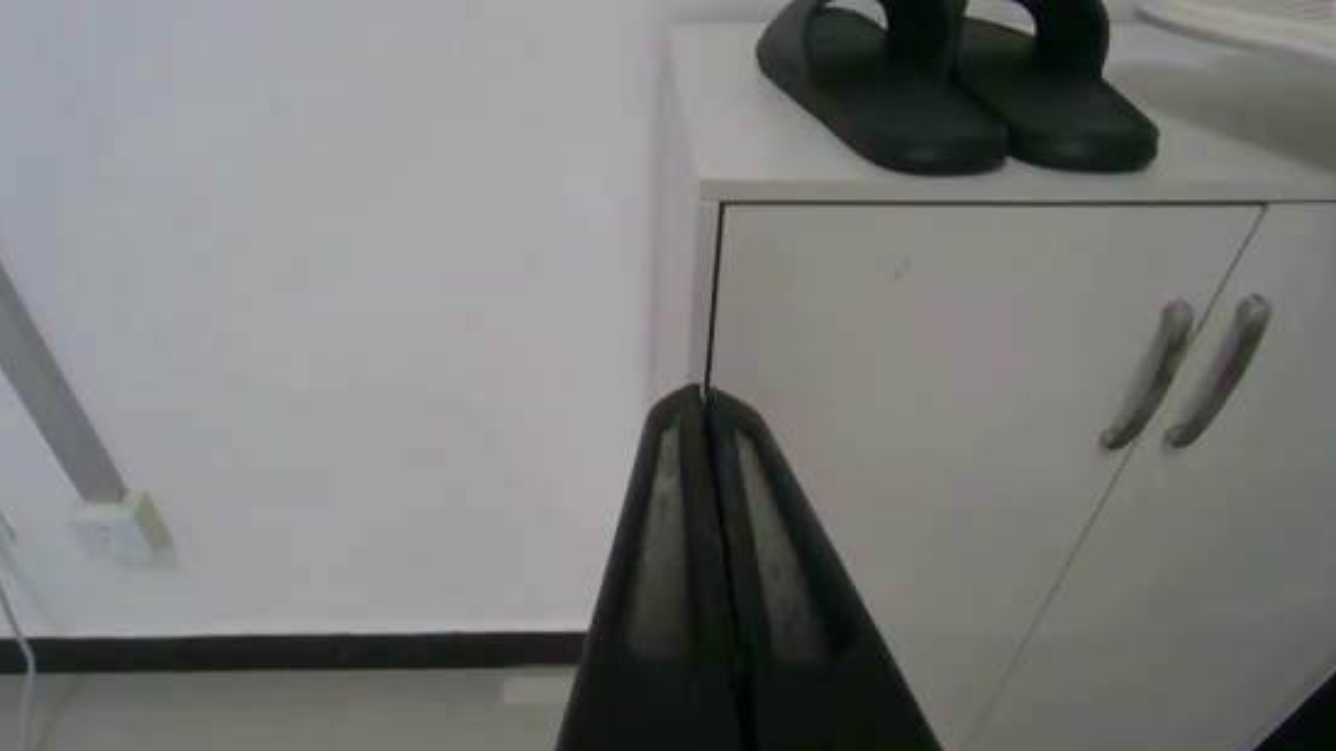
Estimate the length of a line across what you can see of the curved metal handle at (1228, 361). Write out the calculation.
True size ≈ 8.1 cm
Endpoints: (1180, 448), (1265, 297)
Apparent size = sqrt((1265 - 1180)^2 + (448 - 297)^2) = 173 px
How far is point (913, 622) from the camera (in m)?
0.479
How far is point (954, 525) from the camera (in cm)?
42.2
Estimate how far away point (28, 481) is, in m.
0.708
